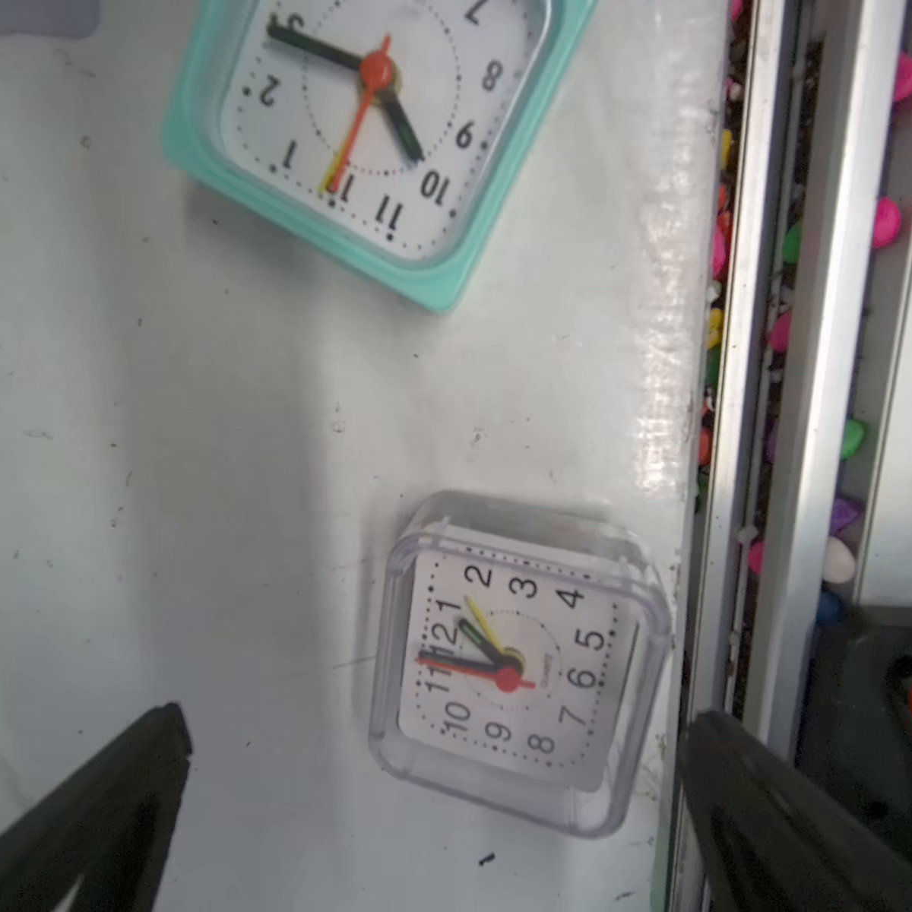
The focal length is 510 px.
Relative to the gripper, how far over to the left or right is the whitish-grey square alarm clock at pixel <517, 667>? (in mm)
Right 18 millimetres

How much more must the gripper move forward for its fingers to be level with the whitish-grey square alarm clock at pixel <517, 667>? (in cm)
Approx. 2.7 centimetres

